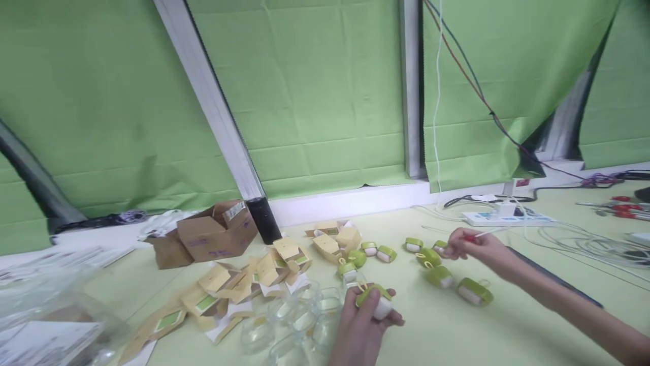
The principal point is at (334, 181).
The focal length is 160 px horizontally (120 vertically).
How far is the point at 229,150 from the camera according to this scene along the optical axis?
0.646 m

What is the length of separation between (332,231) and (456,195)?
0.632 metres

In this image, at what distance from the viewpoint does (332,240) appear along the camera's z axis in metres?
0.497

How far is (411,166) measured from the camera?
75.6 cm

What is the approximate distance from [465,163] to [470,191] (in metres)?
0.185

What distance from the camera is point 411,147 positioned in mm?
728

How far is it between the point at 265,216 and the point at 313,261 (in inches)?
9.65

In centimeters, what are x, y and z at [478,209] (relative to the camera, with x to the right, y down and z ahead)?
(57.4, 14.7, 64.7)

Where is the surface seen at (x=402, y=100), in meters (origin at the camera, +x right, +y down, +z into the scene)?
(0.282, -0.440, 0.665)

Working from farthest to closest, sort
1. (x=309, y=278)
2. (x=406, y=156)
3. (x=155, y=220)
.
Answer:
(x=406, y=156)
(x=155, y=220)
(x=309, y=278)

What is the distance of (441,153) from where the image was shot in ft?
2.527

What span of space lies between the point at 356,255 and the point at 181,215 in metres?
0.626

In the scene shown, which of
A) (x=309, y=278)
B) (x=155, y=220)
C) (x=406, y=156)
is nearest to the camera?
(x=309, y=278)

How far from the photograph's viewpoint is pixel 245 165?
675 millimetres

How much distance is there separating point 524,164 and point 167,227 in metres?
1.429

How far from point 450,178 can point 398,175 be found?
243 mm

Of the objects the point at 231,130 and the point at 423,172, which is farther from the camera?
the point at 423,172

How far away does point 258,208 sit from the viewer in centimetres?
54.8

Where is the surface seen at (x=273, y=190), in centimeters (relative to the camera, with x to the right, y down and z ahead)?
(-28.9, 5.9, 77.0)

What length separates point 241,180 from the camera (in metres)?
0.692

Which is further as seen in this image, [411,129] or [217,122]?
[411,129]

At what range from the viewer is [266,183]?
755 mm

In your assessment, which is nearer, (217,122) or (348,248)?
(348,248)
